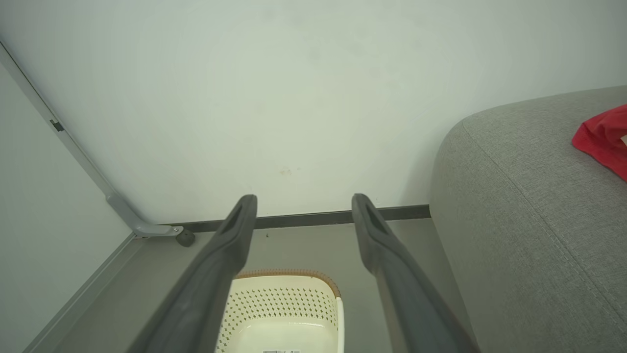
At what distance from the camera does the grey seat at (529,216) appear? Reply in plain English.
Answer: The estimated depth of the grey seat at (529,216) from the camera is 24.7 cm.
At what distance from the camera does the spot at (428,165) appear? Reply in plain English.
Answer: The estimated depth of the spot at (428,165) from the camera is 58.8 cm.
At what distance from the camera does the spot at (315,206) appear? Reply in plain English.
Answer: The estimated depth of the spot at (315,206) from the camera is 73.3 cm.
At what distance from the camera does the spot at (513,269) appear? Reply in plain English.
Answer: The estimated depth of the spot at (513,269) from the camera is 24.9 cm.
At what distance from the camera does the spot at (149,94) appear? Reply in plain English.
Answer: The estimated depth of the spot at (149,94) from the camera is 59.6 cm.
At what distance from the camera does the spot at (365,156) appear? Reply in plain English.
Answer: The estimated depth of the spot at (365,156) from the camera is 60.2 cm.
